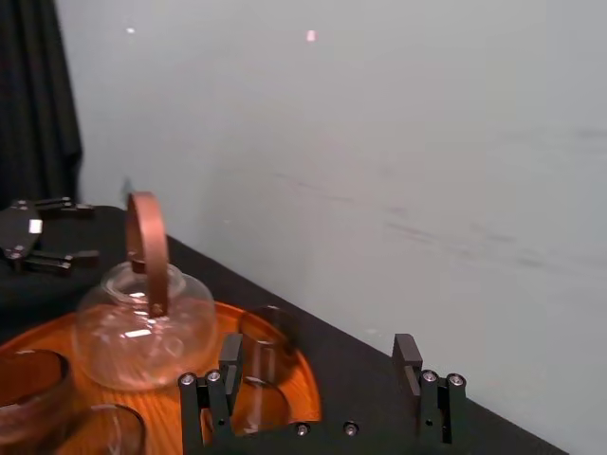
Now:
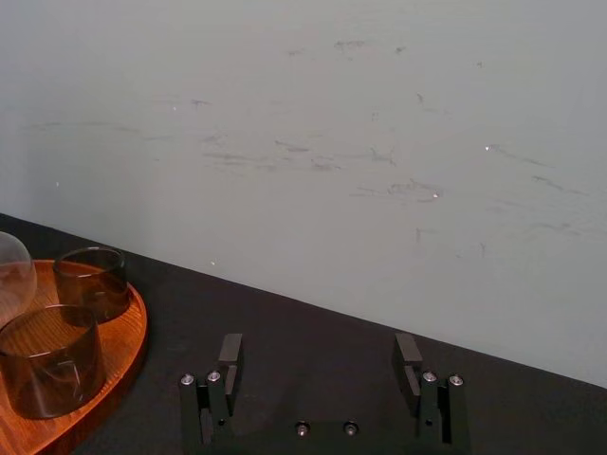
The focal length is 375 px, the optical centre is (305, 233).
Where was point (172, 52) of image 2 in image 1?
[373, 118]
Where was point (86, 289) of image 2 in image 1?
[269, 354]
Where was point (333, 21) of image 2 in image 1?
[587, 104]
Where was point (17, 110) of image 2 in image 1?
[210, 152]
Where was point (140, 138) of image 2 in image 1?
[322, 195]
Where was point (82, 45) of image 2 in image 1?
[281, 102]
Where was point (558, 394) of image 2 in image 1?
out of view
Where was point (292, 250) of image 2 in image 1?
[476, 342]
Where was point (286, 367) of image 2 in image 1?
out of view
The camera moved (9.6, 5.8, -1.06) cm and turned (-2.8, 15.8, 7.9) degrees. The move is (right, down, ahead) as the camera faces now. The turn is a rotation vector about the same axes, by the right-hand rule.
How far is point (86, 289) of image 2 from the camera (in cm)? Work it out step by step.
Match in image 1: (269, 354)
Lens distortion: small
Without the rotation = (269, 354) rotated by (2.8, -15.8, -7.9) degrees = (178, 352)
Shift in x = 178 - 86 = 92 px
Pixels from centre = 178 - 305 = -127 px
Depth = (focal length * move right - pixels from centre * move ahead) / shift = (375 * 9.6 - (-127) * (-1.06)) / 92 = (3600 - 134.62) / 92 = 3465.38 / 92 = 37.7 cm
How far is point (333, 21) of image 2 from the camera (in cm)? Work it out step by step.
Match in image 1: (587, 104)
Lens distortion: small
Without the rotation = (587, 104) rotated by (2.8, -15.8, -7.9) degrees = (436, 76)
Shift in x = 436 - 333 = 103 px
Pixels from centre = 436 - 305 = 131 px
Depth = (focal length * move right - pixels from centre * move ahead) / shift = (375 * 9.6 - 131 * (-1.06)) / 103 = (3600 - (-138.86)) / 103 = 3738.86 / 103 = 36.3 cm
